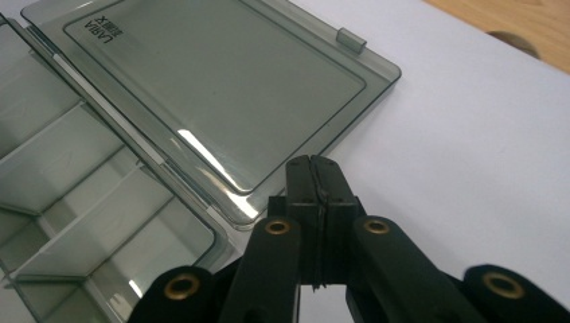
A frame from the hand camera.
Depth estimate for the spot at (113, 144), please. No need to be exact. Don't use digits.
Seventeen centimetres.
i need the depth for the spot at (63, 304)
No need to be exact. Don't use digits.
Thirteen centimetres.
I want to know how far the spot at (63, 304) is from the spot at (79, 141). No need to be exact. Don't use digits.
Eight centimetres.
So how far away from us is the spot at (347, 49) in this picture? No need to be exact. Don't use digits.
Twenty centimetres.
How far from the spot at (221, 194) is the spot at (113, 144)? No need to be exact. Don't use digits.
Seven centimetres.
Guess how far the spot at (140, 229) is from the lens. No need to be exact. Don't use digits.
Sixteen centimetres.
